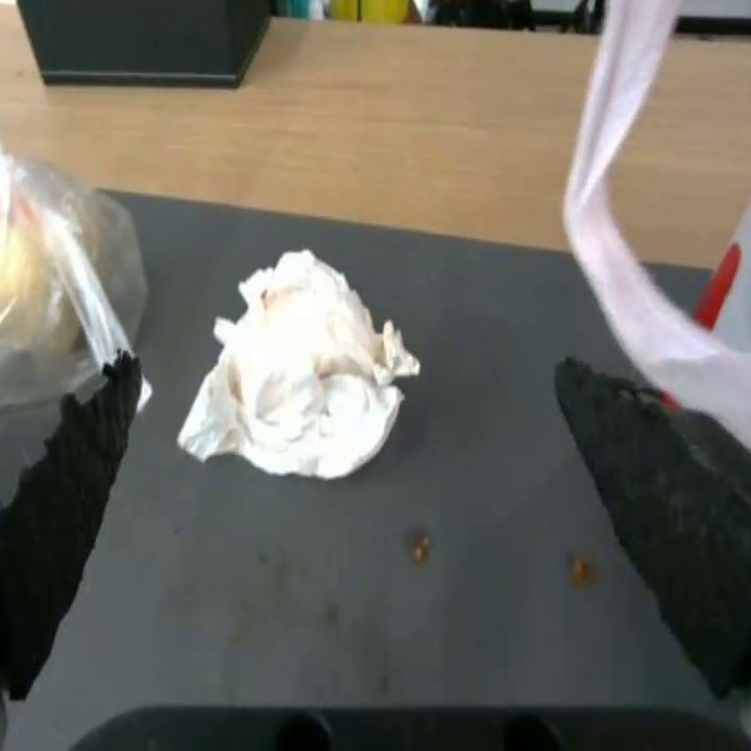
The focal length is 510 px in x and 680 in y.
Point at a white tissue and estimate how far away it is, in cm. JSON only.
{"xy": [299, 397], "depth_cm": 24.5}
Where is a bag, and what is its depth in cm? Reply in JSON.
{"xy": [32, 290], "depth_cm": 24.6}
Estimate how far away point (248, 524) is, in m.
0.23
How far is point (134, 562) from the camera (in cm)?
22.7
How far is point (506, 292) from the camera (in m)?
0.30
